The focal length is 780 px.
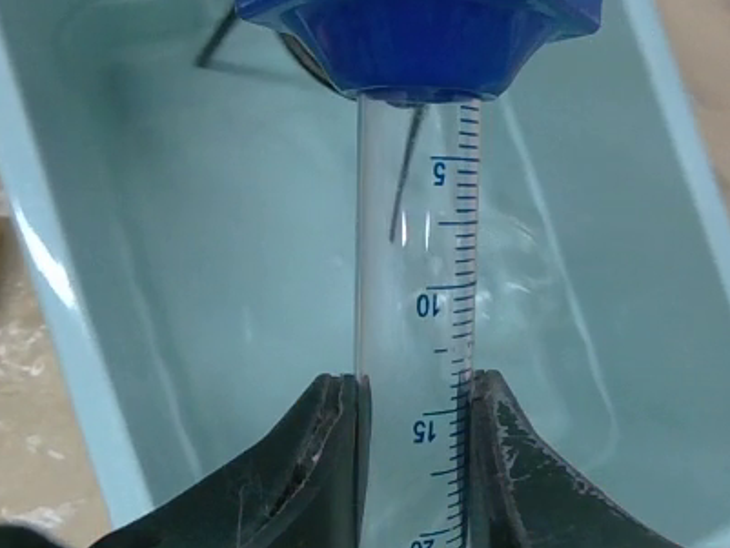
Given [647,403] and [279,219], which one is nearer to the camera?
[647,403]

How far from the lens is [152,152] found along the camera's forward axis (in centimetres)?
36.8

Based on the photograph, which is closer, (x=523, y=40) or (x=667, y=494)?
(x=523, y=40)

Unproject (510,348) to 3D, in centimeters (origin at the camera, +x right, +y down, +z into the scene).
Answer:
(7.3, 3.7, 38.1)

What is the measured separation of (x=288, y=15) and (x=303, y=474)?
0.07 meters

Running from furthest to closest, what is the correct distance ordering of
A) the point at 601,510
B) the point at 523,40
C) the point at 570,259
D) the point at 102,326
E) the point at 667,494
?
the point at 570,259, the point at 667,494, the point at 102,326, the point at 523,40, the point at 601,510

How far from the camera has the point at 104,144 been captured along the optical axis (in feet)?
1.19

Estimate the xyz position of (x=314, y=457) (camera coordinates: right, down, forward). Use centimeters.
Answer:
(-0.6, 2.3, 10.1)

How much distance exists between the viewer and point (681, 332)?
0.931 feet

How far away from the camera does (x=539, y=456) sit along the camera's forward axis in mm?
99

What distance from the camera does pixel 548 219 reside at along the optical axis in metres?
0.34

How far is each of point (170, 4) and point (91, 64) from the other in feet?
0.14

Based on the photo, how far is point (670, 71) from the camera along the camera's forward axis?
0.847ft

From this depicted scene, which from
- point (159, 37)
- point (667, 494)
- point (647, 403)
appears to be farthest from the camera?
point (159, 37)

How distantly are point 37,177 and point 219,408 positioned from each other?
167 millimetres

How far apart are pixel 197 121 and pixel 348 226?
85mm

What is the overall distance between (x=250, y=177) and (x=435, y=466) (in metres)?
0.27

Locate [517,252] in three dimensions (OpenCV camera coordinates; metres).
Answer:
(0.073, -0.010, 0.363)

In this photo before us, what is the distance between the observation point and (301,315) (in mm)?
373

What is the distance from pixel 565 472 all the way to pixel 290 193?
29.7 cm

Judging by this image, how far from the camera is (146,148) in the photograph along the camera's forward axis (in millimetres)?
368

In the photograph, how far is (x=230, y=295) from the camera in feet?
1.21

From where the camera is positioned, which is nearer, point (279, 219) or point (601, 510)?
point (601, 510)
